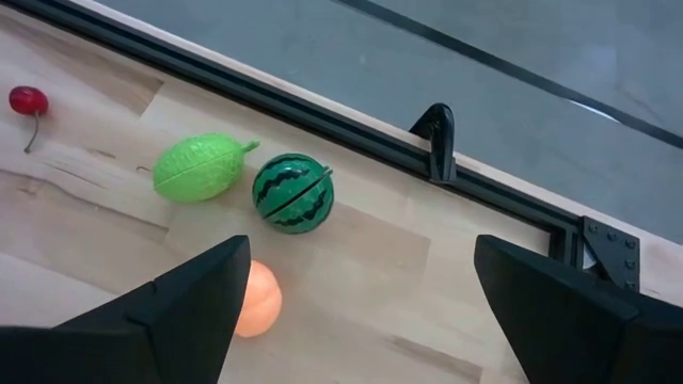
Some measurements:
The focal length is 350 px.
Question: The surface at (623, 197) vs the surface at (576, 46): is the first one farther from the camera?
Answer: no

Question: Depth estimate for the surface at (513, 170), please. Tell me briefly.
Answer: From the viewpoint of this photo, the surface at (513, 170) is 1.41 m away.

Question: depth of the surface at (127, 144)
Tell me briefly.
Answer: From where the picture was taken, the surface at (127, 144) is about 0.29 m away.

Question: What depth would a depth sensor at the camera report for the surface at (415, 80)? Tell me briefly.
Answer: The surface at (415, 80) appears at a camera distance of 1.47 m.

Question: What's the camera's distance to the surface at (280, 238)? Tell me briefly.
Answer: The camera is separated from the surface at (280, 238) by 0.29 m.

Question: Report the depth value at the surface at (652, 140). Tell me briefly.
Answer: From the viewpoint of this photo, the surface at (652, 140) is 1.61 m away.

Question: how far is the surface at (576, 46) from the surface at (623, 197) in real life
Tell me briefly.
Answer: The distance of the surface at (623, 197) from the surface at (576, 46) is about 0.81 m.

